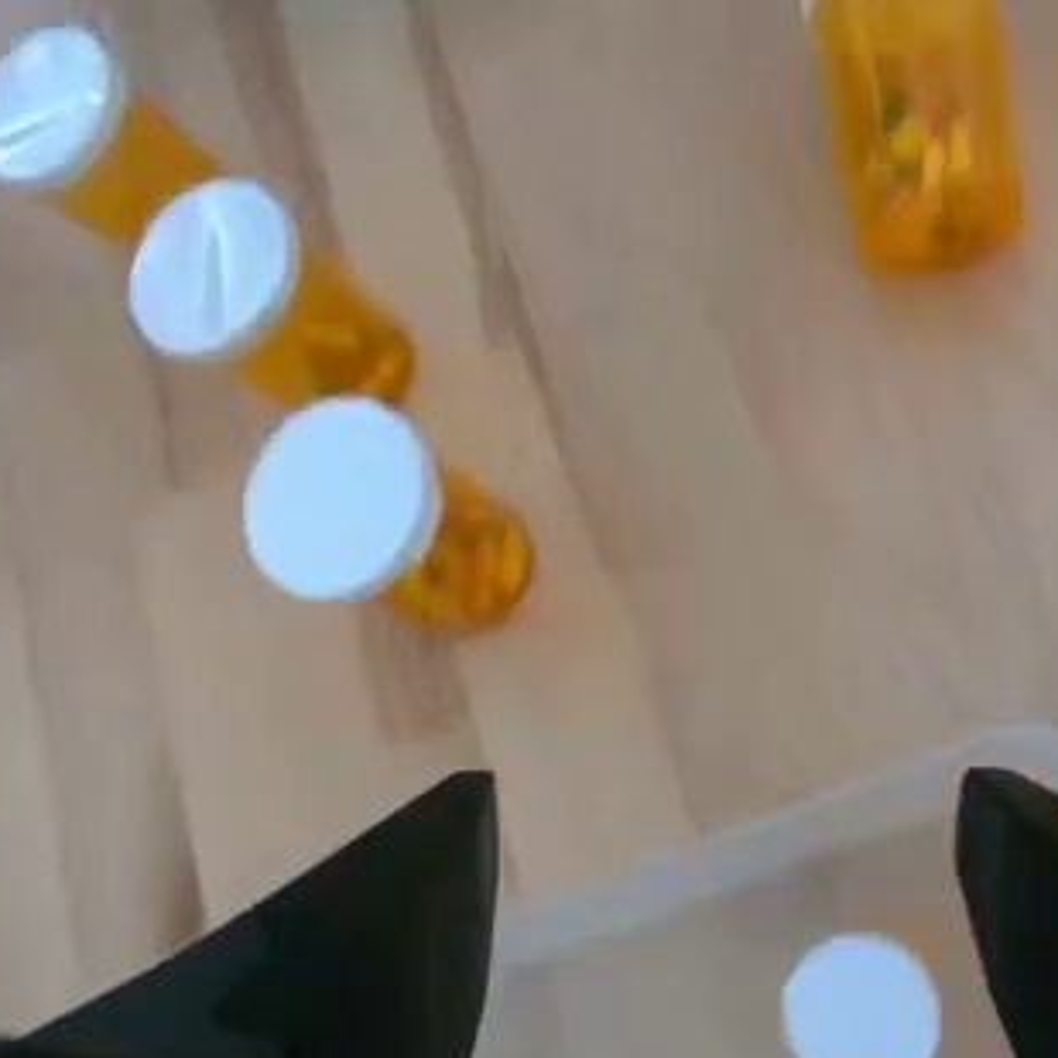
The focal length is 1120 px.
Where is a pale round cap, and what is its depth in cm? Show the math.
Position in the image: (861, 998)
Opposite edges: (785, 1016), (939, 1016)
Size in the image = 939 - 785 = 154 px
Physical size ≈ 2.5 cm
Depth = focal length × physical size / size in the image = 1120 × 2.5 / 154 = 18.2 cm
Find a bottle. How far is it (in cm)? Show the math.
Position in the image: (912, 53)
Opposite edges: (838, 139), (1011, 119)
Size in the image = √((1011 - 838)² + (139 - 119)²) = 174 px
Physical size ≈ 3.9 cm
Depth = focal length × physical size / size in the image = 1120 × 3.9 / 174 = 25.1 cm
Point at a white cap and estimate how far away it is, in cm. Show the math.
Position in the image: (344, 498)
Opposite edges: (342, 398), (342, 600)
Size in the image = 600 - 398 = 202 px
Physical size ≈ 4.5 cm
Depth = focal length × physical size / size in the image = 1120 × 4.5 / 202 = 25.0 cm
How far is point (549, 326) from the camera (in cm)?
30.2
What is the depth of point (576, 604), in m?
0.284
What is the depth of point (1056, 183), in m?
0.262
